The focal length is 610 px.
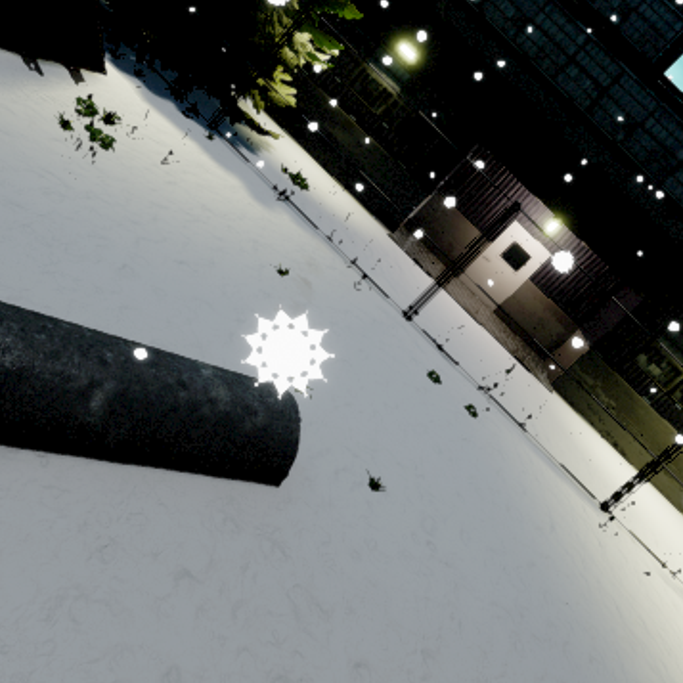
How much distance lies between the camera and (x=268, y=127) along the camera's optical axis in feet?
51.1

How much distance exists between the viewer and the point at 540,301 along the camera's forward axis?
18.0m

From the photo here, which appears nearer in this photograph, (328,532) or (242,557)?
(242,557)

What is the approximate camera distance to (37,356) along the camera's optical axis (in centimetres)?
424

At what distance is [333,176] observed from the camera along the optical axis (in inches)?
653

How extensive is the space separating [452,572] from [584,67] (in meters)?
13.0

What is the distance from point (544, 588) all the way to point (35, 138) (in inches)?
321

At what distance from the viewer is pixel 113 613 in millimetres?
3998

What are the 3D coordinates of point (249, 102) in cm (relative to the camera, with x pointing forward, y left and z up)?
(1609, 245, 650)

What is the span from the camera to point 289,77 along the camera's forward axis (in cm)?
1485

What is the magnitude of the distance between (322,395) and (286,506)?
2.04 metres

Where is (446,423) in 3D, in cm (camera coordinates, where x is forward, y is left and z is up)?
(962, -166, -121)

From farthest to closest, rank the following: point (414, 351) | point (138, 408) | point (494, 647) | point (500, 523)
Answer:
point (414, 351)
point (500, 523)
point (494, 647)
point (138, 408)

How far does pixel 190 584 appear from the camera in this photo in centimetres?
449

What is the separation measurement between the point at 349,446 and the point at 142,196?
4.08 metres

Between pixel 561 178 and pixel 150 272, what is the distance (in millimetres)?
11849

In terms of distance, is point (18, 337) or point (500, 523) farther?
point (500, 523)

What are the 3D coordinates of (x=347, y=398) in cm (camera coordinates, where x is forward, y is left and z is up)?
(791, -11, -67)

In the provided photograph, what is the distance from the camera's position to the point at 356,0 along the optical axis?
15.0 meters

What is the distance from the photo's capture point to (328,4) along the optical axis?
1124cm

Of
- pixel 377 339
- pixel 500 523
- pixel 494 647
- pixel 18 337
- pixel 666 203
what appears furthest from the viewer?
pixel 666 203

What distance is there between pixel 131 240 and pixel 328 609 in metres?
4.30

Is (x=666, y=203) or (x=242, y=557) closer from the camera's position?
(x=242, y=557)
